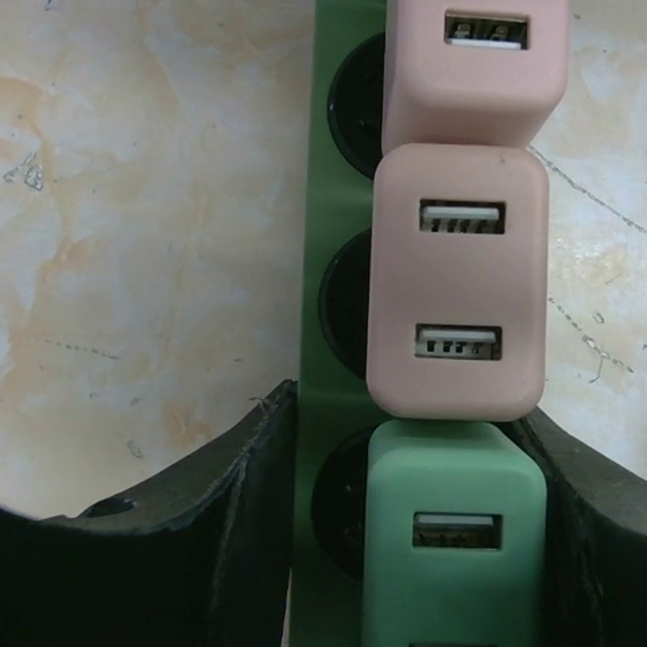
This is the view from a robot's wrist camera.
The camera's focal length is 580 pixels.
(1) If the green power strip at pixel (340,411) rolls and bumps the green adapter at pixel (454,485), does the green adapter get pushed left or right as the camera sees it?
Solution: Right
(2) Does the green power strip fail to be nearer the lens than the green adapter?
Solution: Yes
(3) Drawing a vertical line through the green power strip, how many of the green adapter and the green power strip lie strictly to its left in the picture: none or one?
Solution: None
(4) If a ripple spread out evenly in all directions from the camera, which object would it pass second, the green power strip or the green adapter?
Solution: The green power strip
